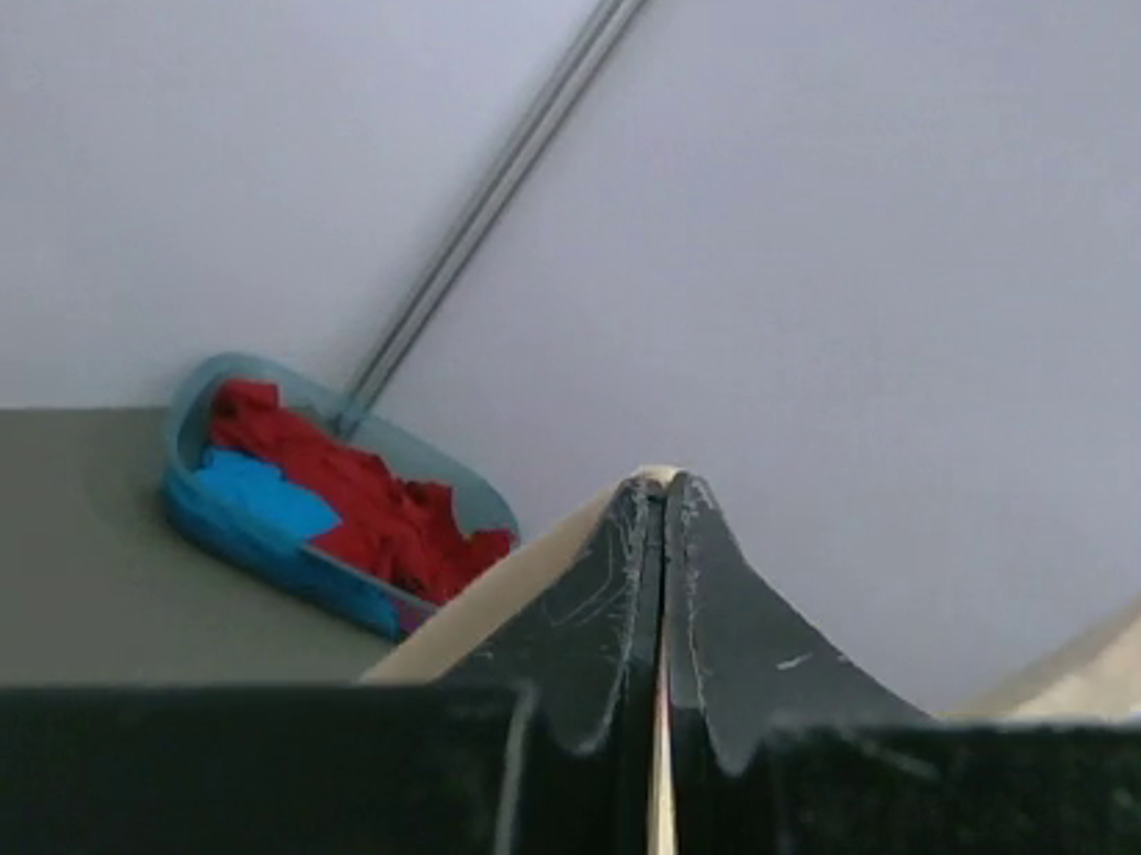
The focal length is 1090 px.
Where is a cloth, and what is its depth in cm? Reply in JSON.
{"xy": [239, 480], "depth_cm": 102.0}
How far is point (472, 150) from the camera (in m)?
1.130
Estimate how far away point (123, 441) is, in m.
1.008
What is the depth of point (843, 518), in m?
1.052
